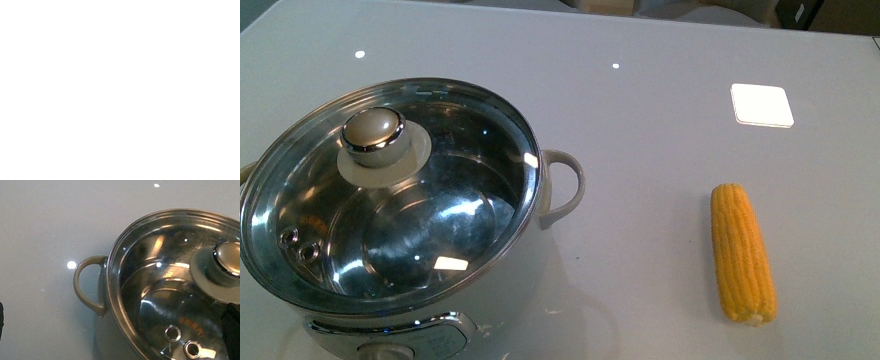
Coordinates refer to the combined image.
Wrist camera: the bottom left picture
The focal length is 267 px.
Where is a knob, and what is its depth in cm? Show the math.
Position in the image: (236, 258)
Edges: (223, 302), (226, 241)
Size in pixels = √((226 - 223)² + (302 - 241)²) = 61 px
Real size ≈ 6.0 cm
Depth = focal length × real size / size in pixels = 267 × 6.0 / 61 = 26.3 cm
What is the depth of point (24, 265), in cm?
47.1
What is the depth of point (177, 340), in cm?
34.2
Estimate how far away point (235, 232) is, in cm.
35.4
